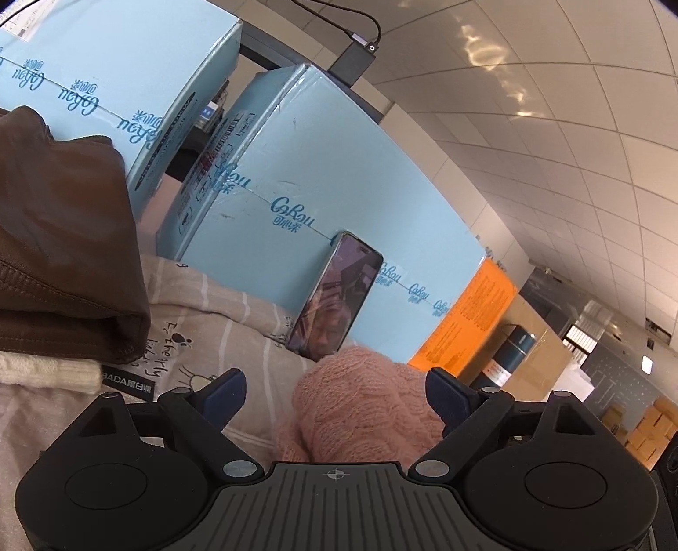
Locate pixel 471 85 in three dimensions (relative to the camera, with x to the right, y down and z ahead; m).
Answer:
(1.238, -1.802, 2.530)

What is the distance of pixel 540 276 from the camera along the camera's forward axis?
582.0 centimetres

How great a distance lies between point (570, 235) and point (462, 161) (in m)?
1.90

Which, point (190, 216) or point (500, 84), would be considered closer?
point (190, 216)

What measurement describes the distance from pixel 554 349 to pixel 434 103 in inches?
134.11

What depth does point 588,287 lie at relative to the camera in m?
4.54

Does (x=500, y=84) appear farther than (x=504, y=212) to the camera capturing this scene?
No

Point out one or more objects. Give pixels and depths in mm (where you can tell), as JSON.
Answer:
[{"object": "orange box", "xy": [468, 316], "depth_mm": 688}, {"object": "phone", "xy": [336, 299], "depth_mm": 391}, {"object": "cream knit", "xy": [41, 371]}, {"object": "pink knitted sweater", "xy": [358, 404]}, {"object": "printed bedsheet", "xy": [230, 316], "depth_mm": 311}]

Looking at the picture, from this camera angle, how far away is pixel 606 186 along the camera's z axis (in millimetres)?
2212

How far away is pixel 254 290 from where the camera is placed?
361 mm

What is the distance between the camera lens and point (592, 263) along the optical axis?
375.0 cm

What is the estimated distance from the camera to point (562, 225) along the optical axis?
365.5 centimetres

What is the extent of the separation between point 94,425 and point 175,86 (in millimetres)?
291

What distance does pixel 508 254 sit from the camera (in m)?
5.65

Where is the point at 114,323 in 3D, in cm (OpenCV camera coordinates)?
(-13.0, 2.6, 15.7)

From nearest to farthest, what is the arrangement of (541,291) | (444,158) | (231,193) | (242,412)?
(242,412) < (231,193) < (444,158) < (541,291)

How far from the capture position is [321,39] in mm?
3327

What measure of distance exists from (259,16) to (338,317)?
169.13 inches
